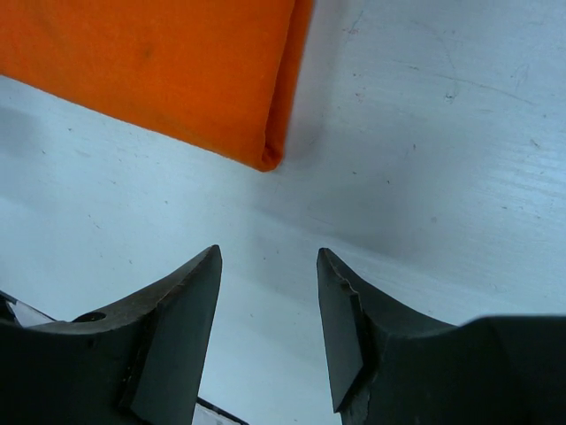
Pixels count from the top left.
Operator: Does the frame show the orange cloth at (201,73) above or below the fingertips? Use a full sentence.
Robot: In the frame, the orange cloth at (201,73) is above the fingertips.
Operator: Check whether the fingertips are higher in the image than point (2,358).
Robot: Yes.
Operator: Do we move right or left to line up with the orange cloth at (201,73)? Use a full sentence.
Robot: Aligning the TCP with the orange cloth at (201,73) requires a shift to the left.
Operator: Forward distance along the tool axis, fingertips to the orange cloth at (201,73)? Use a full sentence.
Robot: Along where the gripper points, the separation between its tips and the orange cloth at (201,73) is 44 mm.
